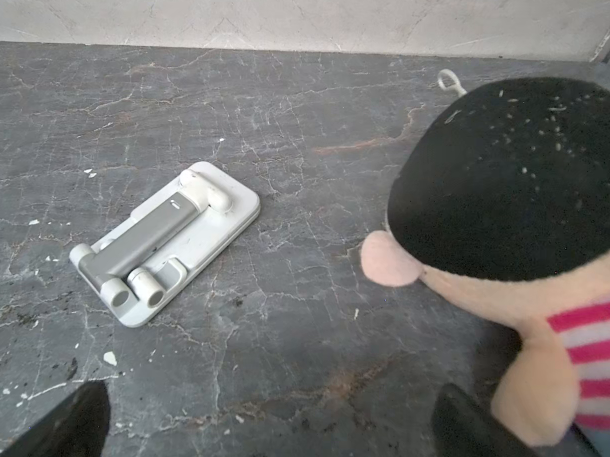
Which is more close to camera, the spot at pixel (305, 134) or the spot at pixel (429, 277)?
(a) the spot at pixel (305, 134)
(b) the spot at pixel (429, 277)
(b) the spot at pixel (429, 277)
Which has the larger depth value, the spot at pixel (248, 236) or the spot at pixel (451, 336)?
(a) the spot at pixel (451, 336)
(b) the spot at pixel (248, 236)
(b) the spot at pixel (248, 236)
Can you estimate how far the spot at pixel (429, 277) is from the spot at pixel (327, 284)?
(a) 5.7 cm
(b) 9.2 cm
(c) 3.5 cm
(a) 5.7 cm
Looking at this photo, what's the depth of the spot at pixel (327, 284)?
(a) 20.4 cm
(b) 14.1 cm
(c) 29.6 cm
(a) 20.4 cm
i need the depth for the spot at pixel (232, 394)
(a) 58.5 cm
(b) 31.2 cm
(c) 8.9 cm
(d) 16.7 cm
(d) 16.7 cm
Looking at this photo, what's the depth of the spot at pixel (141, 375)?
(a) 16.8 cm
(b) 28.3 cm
(a) 16.8 cm
